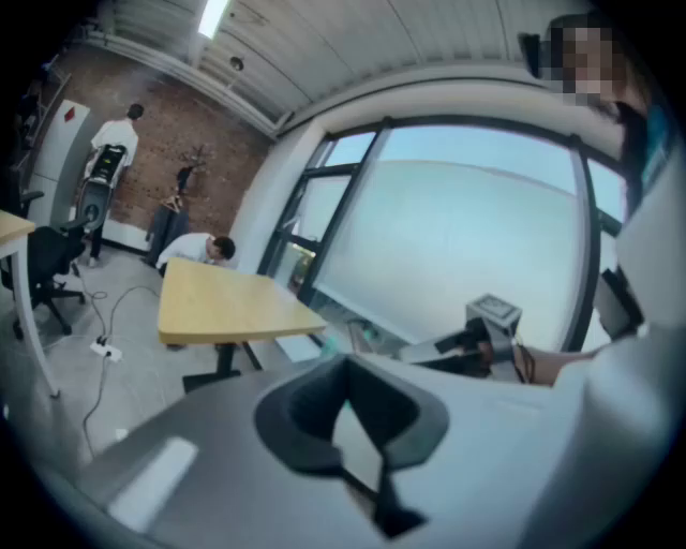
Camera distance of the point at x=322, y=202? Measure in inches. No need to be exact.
~71in
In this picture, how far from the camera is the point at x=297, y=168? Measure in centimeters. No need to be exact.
~188cm
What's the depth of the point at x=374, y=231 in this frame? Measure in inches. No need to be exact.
~49in
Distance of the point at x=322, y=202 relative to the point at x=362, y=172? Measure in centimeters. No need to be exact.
~63cm
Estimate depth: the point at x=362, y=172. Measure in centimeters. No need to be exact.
~135cm
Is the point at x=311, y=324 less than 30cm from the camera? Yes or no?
no
